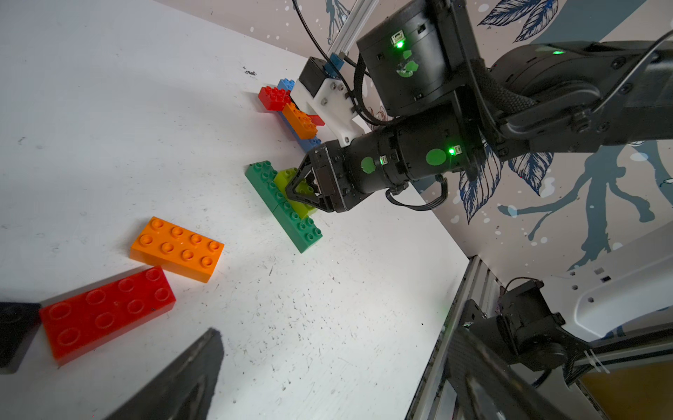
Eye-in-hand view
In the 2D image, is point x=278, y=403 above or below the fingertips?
Below.

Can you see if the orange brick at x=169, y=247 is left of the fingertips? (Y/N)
Y.

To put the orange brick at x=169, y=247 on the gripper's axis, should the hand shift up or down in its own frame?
Down.

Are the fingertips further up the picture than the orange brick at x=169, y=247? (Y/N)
N.

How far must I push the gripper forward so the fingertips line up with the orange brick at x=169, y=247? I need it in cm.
Approximately 10.1 centimeters.

